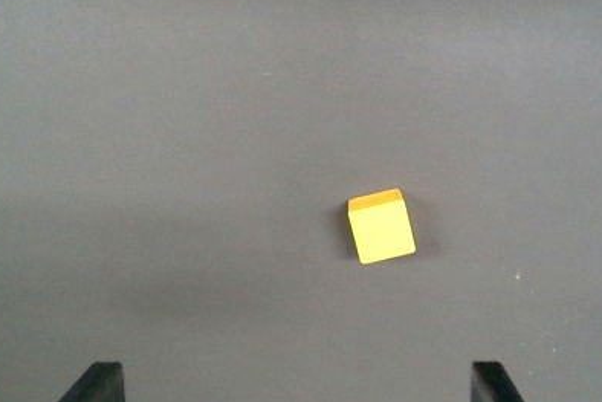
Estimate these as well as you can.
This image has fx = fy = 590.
How wide is the yellow block at (376, 216) from the gripper's point of view (mm)? -> 49
what depth is the yellow block at (376, 216) at
Give it in mm. -> 517
